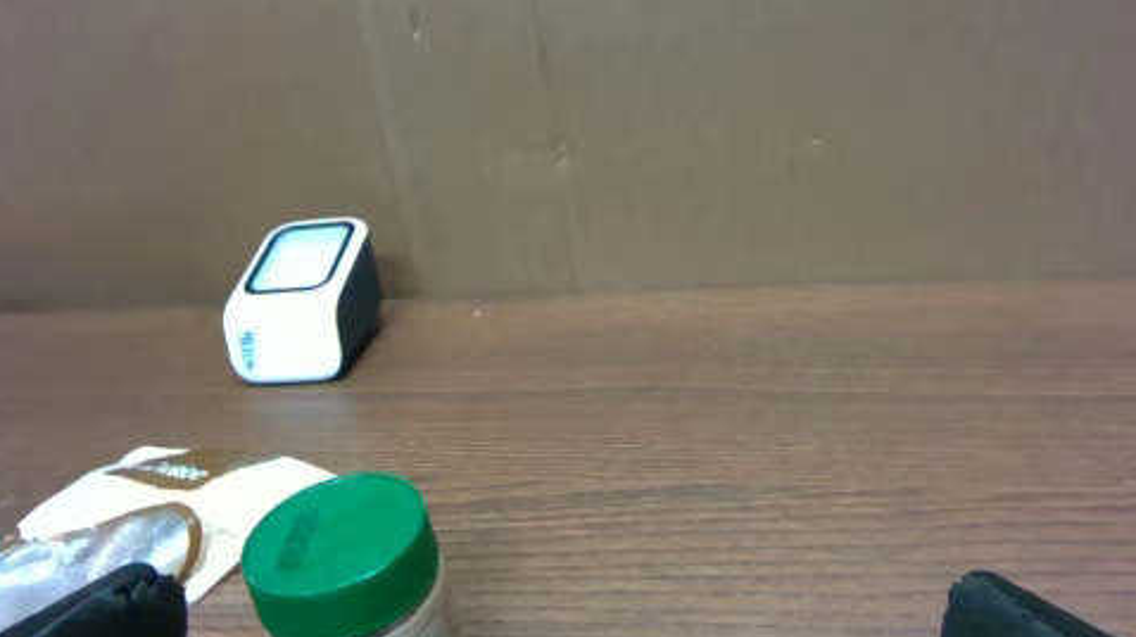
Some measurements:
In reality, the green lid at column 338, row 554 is 61 mm wide.
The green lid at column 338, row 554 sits 263 mm from the camera.
